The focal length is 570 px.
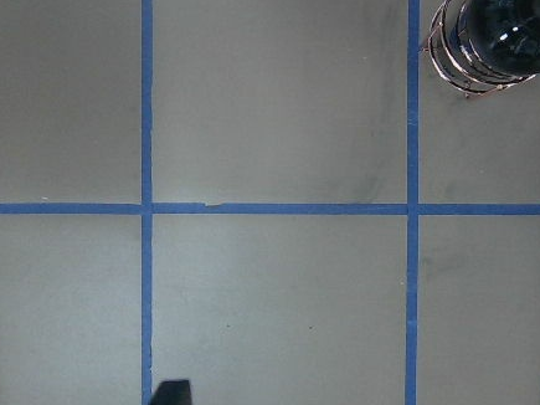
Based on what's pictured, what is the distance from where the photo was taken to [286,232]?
0.527 m

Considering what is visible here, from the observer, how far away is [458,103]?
49.6 centimetres

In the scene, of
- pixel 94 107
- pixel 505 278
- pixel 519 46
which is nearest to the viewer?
pixel 519 46

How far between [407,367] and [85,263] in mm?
312

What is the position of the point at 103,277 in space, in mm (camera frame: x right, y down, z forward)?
(-153, 69, 554)

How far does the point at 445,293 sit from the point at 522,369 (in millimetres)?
97

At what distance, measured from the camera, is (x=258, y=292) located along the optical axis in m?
0.535

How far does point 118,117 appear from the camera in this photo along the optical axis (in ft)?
1.773

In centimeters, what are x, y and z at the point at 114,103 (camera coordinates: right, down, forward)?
(-14.2, -9.1, 54.0)

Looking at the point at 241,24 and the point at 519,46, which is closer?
the point at 519,46

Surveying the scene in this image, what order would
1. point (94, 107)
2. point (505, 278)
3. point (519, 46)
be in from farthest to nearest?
point (94, 107) > point (505, 278) > point (519, 46)

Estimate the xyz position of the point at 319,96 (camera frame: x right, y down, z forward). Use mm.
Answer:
(45, -96, 513)

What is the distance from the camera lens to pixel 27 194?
55.8 centimetres

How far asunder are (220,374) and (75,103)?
0.284 metres

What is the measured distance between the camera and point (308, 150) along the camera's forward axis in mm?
518

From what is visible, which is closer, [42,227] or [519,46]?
[519,46]

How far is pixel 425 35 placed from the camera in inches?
19.48

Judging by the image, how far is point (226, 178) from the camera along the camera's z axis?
0.531 meters

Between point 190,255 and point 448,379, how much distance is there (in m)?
0.261

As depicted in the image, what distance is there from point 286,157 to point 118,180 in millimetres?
157

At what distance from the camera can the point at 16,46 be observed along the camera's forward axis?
0.549 meters

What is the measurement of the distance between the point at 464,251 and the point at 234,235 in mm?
210

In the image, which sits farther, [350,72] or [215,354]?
[215,354]
